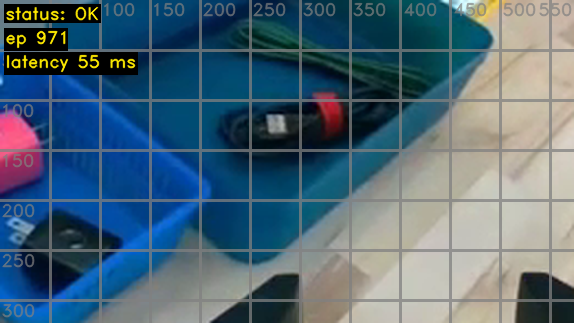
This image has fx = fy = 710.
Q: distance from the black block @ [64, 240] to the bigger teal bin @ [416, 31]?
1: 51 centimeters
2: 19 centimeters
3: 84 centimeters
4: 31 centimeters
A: 4
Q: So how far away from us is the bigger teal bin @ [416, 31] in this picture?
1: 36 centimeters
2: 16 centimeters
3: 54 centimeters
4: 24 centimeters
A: 3
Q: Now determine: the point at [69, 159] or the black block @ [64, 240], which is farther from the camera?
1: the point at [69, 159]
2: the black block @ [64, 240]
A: 1
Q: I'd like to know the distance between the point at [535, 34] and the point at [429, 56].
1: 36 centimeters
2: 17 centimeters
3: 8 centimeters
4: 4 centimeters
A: 2
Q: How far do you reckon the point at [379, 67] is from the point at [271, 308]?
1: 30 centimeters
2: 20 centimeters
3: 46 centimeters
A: 3
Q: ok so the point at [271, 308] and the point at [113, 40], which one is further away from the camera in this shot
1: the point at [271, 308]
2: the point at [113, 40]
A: 2
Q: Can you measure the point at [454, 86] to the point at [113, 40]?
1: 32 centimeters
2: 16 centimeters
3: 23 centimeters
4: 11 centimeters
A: 3
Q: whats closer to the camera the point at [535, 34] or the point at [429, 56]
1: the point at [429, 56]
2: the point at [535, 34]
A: 1
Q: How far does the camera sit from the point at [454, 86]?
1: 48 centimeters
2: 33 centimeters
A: 1
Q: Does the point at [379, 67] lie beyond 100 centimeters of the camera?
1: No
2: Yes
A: 1
